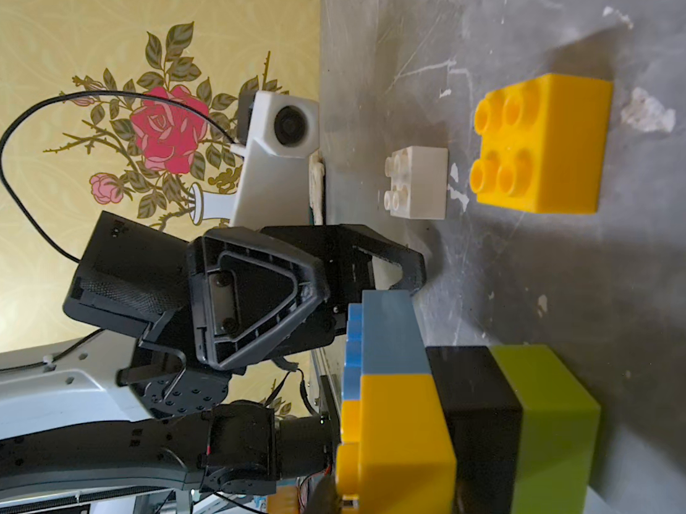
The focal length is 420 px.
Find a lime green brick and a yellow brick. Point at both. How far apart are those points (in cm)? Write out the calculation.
Lime green brick: pixel (561, 411), depth ≈ 10.1 cm
Yellow brick: pixel (541, 123), depth ≈ 10.1 cm
Offset in the image plane ≈ 6.5 cm
Depth offset = 10.1 − 10.1 = 0.0 cm
Total distance = √(offset in the image plane² + depth offset²) = √(6.5² + 0.0²) = 6.5 cm
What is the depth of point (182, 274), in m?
0.244
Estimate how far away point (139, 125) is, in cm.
66.2
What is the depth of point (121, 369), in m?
0.295
